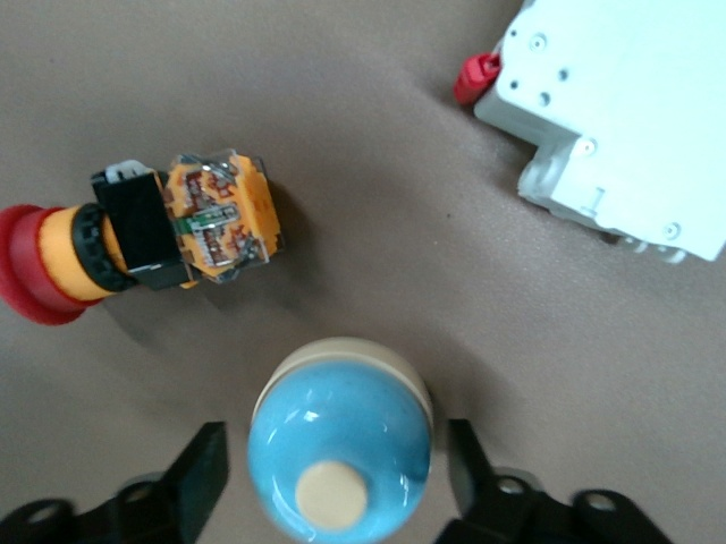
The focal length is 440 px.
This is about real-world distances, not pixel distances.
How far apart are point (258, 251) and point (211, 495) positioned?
0.080m

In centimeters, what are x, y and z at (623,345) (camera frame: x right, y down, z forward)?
(8.6, 2.4, 14.5)

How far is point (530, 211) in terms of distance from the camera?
139 mm

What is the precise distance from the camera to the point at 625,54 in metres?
0.097

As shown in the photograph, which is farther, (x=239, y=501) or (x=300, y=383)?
(x=239, y=501)

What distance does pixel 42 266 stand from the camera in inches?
4.86

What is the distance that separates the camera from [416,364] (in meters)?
0.154

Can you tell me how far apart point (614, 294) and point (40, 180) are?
0.198 metres

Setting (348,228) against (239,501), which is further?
(239,501)

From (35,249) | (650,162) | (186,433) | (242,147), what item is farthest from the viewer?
(186,433)

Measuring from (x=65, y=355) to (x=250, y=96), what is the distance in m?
0.119

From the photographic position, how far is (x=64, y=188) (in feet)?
0.496

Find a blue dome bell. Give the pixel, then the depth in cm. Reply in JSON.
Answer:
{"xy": [342, 435], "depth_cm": 12.4}

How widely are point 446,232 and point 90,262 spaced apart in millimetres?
107

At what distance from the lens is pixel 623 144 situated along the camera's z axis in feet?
0.331

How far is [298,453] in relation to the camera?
125mm

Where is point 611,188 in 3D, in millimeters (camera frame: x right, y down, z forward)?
(58, -20, 103)

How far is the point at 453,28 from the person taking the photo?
13.0cm
